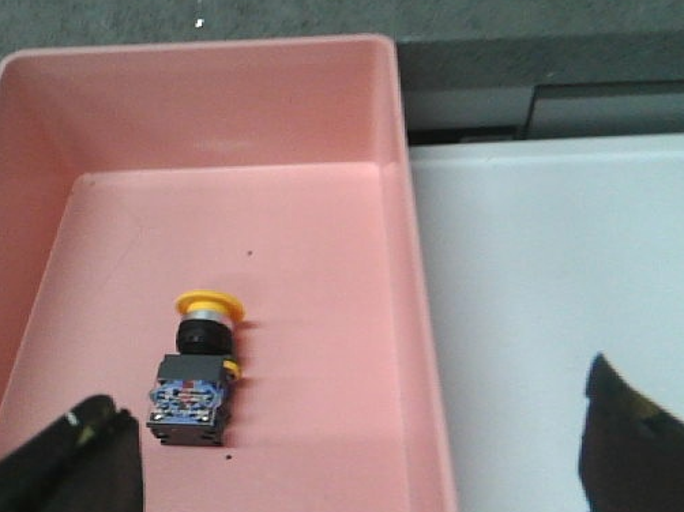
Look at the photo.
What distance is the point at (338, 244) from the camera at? 17.0 inches.
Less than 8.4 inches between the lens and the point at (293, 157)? No
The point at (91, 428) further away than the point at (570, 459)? No
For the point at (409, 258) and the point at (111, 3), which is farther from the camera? Probably the point at (111, 3).
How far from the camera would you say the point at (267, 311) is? Its depth is about 15.9 inches.
